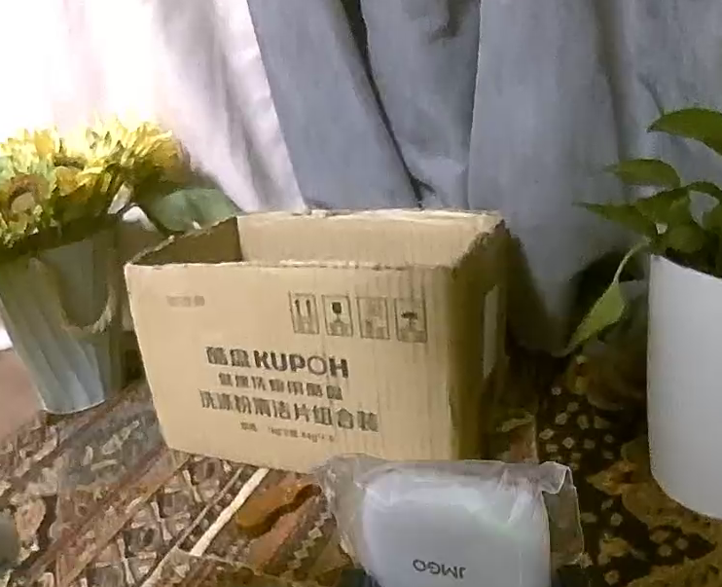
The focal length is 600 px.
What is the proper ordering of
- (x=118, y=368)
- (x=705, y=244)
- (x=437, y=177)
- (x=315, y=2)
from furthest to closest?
(x=118, y=368) > (x=437, y=177) > (x=315, y=2) > (x=705, y=244)

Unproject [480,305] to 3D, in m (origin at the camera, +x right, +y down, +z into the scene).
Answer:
(0.071, 0.006, 0.356)

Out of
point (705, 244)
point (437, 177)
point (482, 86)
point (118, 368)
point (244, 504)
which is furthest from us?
point (118, 368)

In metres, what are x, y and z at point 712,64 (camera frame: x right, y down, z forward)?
(0.228, -0.172, 0.344)

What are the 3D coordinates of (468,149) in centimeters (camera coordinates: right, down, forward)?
(8.3, -11.9, 47.7)

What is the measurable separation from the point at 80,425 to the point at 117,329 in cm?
9.7

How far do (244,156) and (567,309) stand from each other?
336mm

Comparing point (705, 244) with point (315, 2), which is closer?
point (705, 244)

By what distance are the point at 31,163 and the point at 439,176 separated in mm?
334

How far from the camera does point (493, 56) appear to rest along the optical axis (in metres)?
0.390

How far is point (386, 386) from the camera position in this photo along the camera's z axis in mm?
337

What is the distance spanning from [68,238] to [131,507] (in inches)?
9.29

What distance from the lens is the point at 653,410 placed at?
1.112 ft

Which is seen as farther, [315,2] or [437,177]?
[437,177]

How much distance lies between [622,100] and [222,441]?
39.6cm

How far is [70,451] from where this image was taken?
46.0cm

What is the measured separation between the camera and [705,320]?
10.68 inches

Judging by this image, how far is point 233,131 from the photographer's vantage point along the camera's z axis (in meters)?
0.568

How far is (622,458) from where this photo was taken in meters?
0.371

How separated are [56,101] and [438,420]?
1.830 feet

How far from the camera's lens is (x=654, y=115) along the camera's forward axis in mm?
448

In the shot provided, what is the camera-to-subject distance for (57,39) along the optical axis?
1.883 feet

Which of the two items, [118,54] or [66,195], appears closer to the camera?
[66,195]
